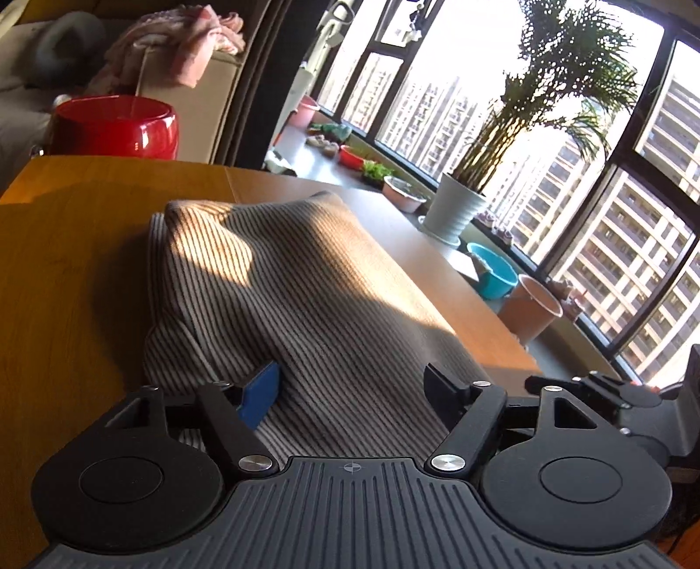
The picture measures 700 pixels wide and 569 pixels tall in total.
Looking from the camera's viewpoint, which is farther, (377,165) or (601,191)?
(377,165)

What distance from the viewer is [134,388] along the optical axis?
13.8 cm

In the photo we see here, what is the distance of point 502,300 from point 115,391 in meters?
1.806

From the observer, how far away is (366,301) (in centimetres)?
20.5

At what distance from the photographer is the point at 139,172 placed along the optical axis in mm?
291

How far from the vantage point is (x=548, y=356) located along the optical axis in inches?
64.65

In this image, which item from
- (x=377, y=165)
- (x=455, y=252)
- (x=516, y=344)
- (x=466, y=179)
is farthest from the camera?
(x=377, y=165)

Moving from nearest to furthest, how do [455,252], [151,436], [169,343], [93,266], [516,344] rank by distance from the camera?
1. [151,436]
2. [169,343]
3. [93,266]
4. [516,344]
5. [455,252]

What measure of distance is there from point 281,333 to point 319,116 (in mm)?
3788

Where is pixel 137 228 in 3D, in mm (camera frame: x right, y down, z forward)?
(-178, -51, 227)

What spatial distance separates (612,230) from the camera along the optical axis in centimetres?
144.3

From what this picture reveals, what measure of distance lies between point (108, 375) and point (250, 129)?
1.309 m

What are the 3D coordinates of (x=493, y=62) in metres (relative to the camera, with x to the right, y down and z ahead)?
(1.059, -1.690, 1.844)

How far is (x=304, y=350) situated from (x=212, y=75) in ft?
2.387

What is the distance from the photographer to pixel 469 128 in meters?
2.152

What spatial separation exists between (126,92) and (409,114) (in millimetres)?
2536

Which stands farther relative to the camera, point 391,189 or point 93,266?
point 391,189

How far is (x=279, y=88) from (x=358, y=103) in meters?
2.227

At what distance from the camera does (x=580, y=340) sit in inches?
61.63

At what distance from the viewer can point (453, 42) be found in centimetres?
205.5

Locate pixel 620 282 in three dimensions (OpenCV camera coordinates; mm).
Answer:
(1568, -41, 1437)

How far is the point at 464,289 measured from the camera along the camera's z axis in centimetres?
39.3

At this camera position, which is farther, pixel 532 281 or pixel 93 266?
pixel 532 281
